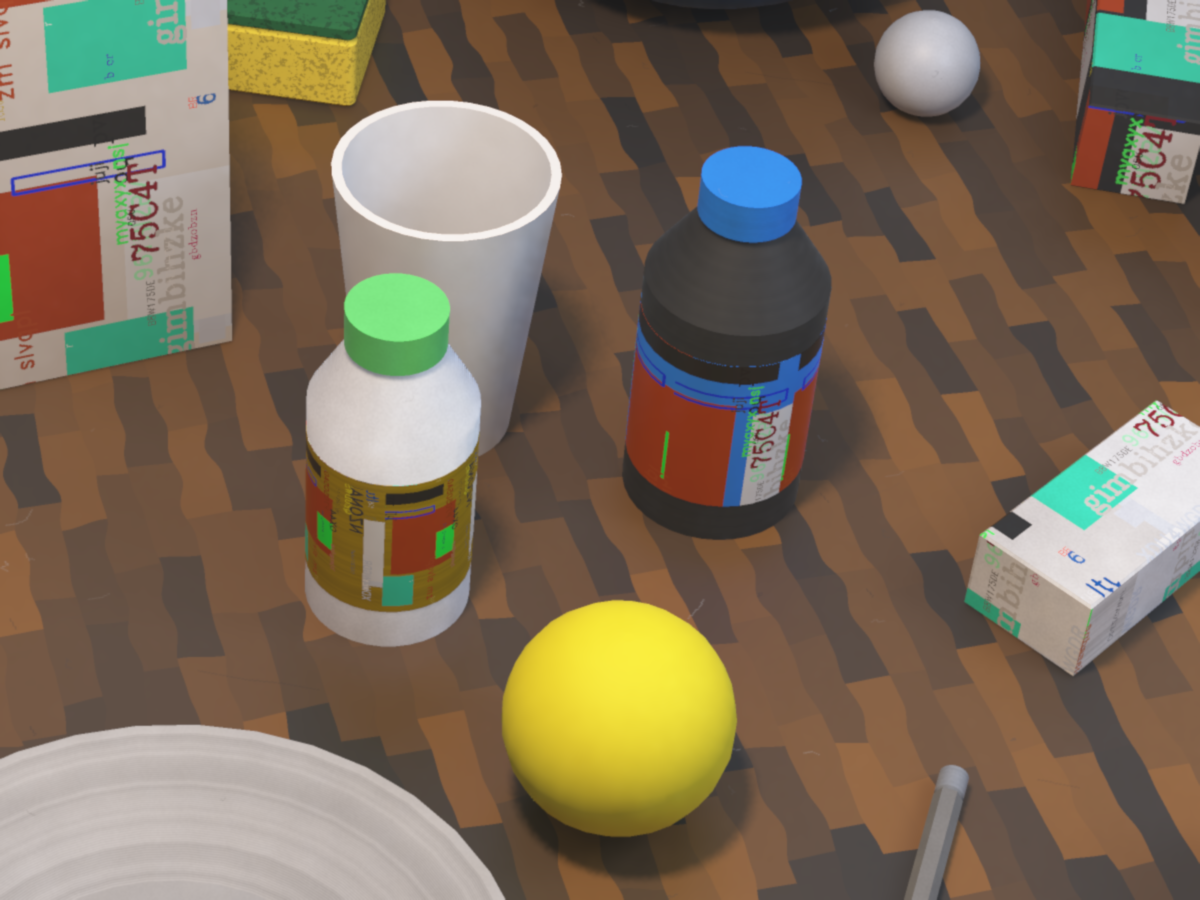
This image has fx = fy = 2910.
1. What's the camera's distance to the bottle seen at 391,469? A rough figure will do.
~33 in
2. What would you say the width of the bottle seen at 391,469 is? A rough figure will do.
~2 in
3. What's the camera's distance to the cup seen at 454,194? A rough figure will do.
~37 in
